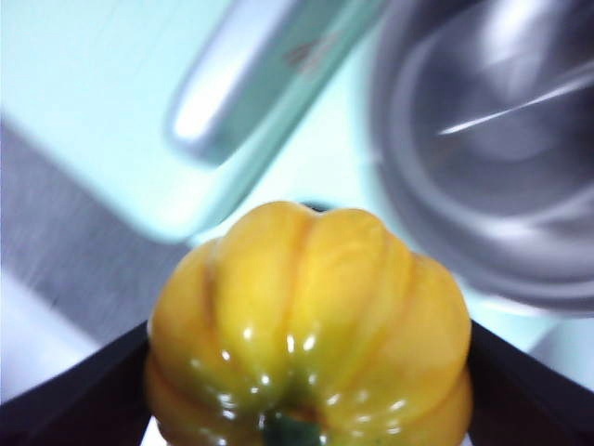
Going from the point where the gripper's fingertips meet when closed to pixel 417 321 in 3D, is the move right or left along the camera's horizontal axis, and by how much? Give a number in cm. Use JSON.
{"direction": "right", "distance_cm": 2.1}

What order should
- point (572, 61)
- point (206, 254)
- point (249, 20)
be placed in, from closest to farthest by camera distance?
point (206, 254), point (249, 20), point (572, 61)

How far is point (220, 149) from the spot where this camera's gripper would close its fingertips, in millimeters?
110

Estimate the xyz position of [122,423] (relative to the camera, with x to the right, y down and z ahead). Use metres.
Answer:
(-0.039, 0.044, 0.091)

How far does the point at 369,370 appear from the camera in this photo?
74 millimetres

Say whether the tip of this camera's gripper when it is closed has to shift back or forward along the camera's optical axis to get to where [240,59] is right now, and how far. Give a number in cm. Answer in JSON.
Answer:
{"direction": "forward", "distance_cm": 4.8}

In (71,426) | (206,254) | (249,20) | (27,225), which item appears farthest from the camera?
(27,225)

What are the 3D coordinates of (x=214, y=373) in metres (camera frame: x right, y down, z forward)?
(-0.016, 0.027, 0.076)

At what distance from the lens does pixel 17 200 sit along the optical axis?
0.33 meters

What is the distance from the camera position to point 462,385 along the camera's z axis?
3.44 inches

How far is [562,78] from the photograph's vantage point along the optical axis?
198 millimetres

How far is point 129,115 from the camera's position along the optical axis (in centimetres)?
21.1

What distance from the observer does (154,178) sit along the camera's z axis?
217mm

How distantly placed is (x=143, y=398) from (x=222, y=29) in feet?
0.43

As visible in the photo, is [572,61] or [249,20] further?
[572,61]

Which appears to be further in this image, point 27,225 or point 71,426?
point 27,225

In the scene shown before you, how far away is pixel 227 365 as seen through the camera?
7.6 cm

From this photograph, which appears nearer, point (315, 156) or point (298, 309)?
point (298, 309)

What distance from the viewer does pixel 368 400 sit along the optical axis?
7.4 centimetres

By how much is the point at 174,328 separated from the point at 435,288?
5.4 centimetres

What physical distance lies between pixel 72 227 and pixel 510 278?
1.003 ft

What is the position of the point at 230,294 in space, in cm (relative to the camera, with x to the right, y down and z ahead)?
(-1.4, 1.4, 8.0)

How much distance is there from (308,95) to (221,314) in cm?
17.3

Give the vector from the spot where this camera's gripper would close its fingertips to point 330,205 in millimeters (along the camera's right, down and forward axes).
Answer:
(14, -39, 117)

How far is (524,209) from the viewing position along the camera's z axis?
0.20 m

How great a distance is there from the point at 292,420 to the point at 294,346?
0.01 metres

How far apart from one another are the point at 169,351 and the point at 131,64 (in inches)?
6.71
